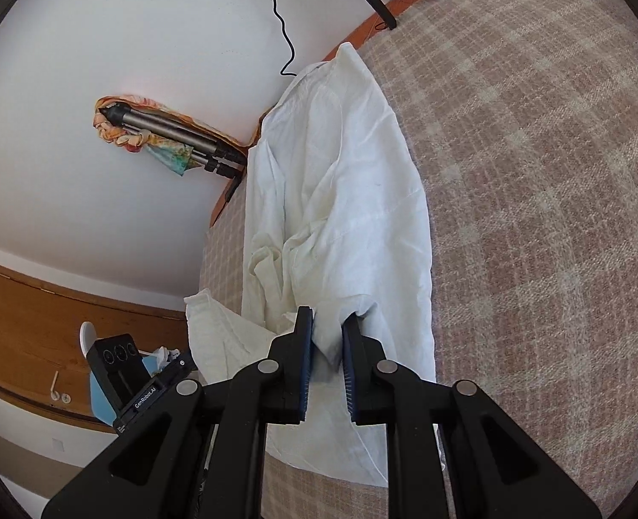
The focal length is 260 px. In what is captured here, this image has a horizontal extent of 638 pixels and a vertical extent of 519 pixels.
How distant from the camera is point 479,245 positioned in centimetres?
11.6

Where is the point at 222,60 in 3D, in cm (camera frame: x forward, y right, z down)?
(29.7, -15.0, -30.3)

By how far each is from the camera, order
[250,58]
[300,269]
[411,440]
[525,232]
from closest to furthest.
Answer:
[411,440], [525,232], [300,269], [250,58]

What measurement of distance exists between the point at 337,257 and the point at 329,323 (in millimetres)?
52

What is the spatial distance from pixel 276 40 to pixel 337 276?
0.355 m

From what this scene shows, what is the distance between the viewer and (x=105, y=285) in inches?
48.27

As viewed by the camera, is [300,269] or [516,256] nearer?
[516,256]

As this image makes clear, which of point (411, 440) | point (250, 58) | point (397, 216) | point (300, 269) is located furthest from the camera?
point (250, 58)

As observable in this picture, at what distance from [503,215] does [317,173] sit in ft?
0.488

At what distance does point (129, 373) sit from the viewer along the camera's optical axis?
0.749 ft

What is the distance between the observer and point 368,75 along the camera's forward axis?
18.8 centimetres

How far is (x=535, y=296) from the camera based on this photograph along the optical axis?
0.088 meters

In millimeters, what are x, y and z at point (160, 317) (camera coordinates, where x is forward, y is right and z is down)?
(1436, -1010, 378)

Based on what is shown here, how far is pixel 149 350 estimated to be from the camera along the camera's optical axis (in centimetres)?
123.9

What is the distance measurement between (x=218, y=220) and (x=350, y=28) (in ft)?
1.540

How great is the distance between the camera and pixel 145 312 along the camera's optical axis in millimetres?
1374

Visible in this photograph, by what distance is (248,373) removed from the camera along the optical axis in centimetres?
7.4

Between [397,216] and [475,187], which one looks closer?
[475,187]

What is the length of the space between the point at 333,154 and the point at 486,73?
0.138 m

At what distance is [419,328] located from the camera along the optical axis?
126mm

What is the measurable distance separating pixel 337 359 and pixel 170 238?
2.984 feet

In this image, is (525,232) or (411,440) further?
(525,232)

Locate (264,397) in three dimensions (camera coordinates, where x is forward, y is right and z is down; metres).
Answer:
(0.068, -0.016, 0.040)
